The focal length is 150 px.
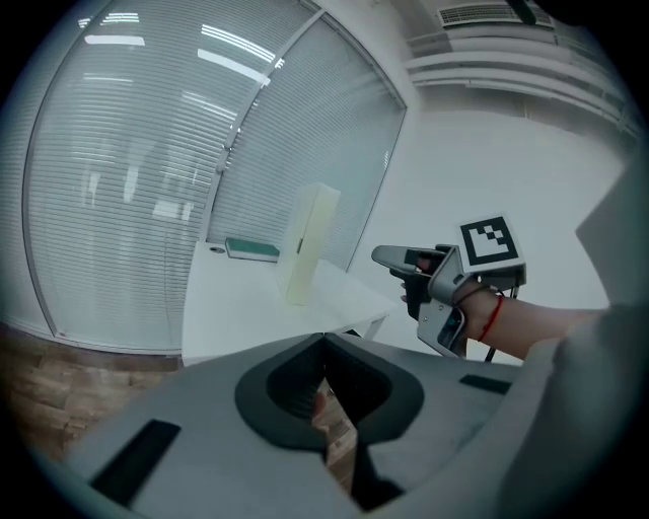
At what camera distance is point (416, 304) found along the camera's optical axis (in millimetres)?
187

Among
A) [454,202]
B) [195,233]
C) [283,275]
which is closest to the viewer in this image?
[283,275]

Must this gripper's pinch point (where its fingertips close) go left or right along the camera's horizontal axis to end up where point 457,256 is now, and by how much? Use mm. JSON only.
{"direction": "right", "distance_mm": 131}

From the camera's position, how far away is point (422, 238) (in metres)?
1.004

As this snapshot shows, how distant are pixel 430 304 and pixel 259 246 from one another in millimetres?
729

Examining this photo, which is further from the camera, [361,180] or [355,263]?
[355,263]

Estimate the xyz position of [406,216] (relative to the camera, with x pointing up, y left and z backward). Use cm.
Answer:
(32.9, -62.4, -108.1)

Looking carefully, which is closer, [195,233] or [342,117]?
[195,233]

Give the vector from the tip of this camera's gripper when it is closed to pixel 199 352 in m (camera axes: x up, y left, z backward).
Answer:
(-0.090, 0.200, -0.063)

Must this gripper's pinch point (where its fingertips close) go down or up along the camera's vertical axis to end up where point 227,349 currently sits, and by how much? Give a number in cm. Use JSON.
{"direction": "down", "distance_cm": 9.5}

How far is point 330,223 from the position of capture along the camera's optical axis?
1.236 feet

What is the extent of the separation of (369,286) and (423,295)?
1.104m

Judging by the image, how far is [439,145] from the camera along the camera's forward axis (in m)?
0.891

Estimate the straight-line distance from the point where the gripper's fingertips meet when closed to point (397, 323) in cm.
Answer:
119.7

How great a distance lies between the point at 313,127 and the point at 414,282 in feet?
3.100

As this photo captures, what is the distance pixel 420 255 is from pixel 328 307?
1.140 feet

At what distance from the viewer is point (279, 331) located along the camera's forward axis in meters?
0.295

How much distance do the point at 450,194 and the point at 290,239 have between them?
116.5cm

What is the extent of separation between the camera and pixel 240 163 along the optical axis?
0.589m

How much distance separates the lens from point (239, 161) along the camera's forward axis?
583 millimetres

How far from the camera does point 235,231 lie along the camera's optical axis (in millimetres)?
701

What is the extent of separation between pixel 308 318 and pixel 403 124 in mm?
1761

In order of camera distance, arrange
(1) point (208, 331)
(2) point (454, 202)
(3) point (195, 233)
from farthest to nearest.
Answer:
(2) point (454, 202), (3) point (195, 233), (1) point (208, 331)

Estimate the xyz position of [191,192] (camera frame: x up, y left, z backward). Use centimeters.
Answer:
(28.5, 56.9, -49.7)

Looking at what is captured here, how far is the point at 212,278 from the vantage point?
14.92 inches

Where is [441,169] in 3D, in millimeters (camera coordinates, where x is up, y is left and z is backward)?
(678, -882, -899)

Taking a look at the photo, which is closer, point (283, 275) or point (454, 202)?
point (283, 275)
